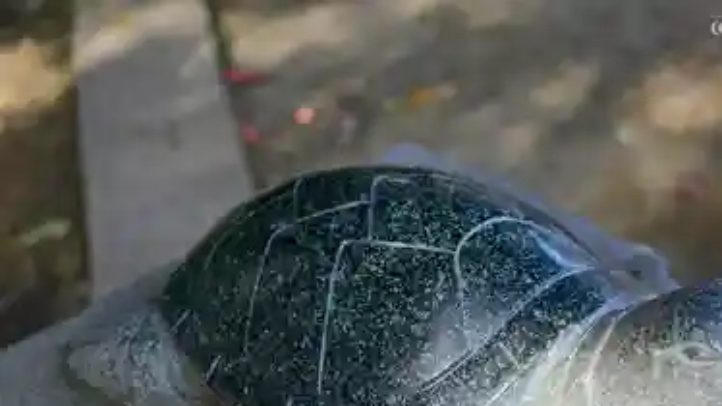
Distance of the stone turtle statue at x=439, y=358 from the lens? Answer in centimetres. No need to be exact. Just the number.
120
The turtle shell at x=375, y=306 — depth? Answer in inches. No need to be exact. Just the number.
48
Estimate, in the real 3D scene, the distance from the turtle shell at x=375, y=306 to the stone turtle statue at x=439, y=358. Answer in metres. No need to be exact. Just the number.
0.05
